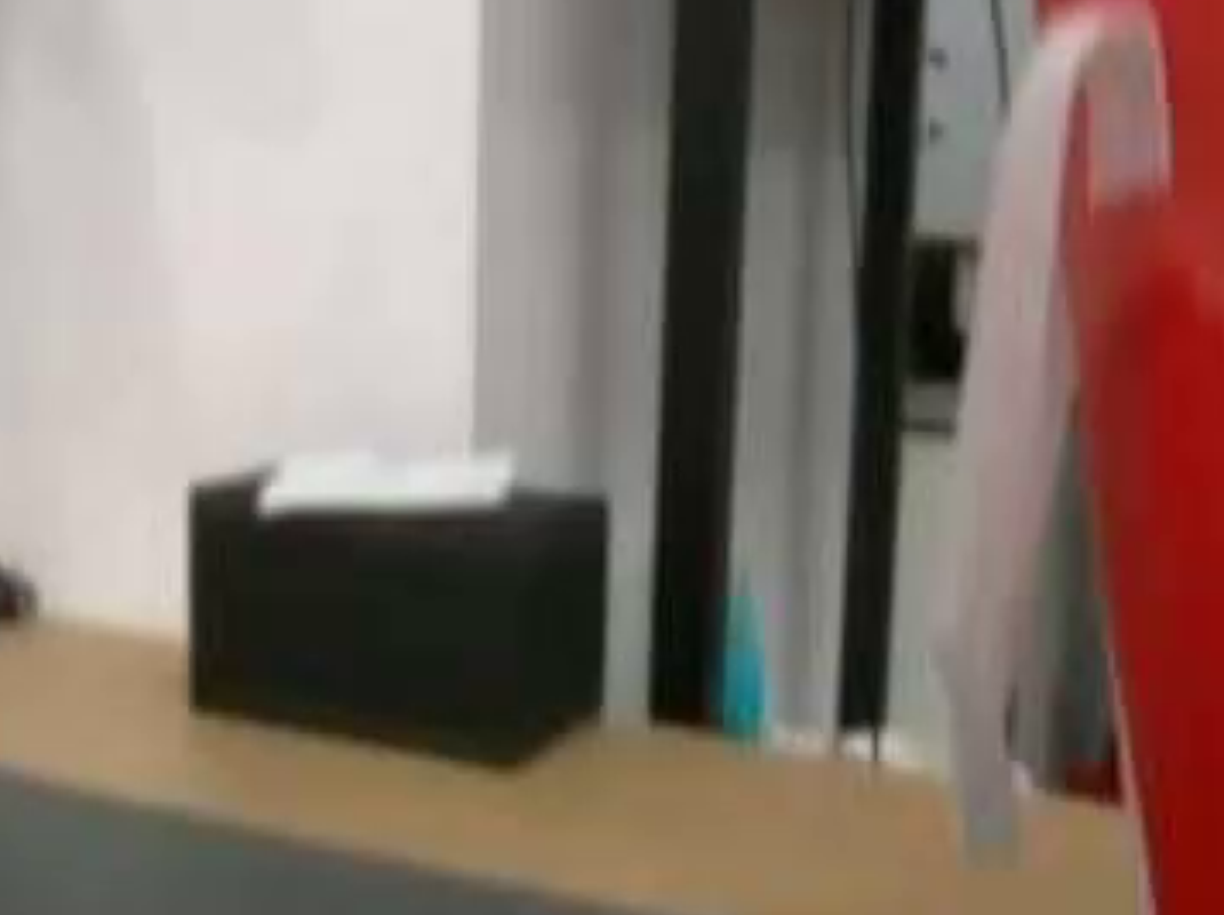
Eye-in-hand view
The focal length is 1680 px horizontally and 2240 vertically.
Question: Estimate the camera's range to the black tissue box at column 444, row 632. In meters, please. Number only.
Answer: 0.861

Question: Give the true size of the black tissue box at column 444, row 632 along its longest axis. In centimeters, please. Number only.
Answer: 22.8

